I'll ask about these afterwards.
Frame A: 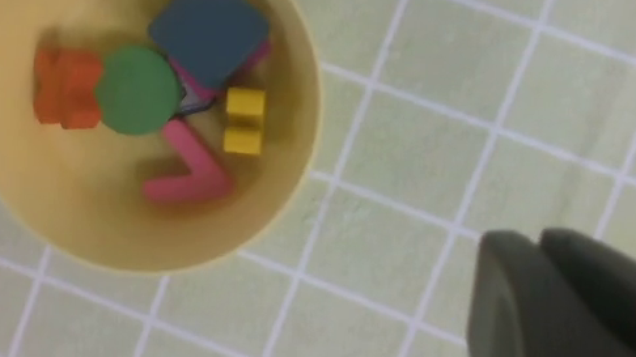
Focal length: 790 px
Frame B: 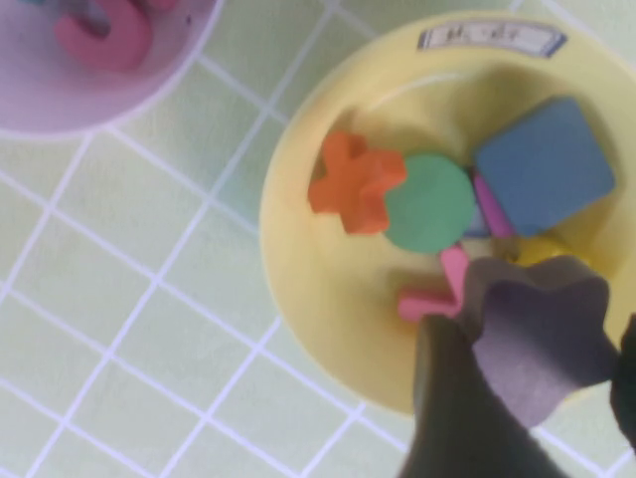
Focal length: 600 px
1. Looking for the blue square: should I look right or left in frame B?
right
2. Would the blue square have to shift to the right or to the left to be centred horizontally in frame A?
right
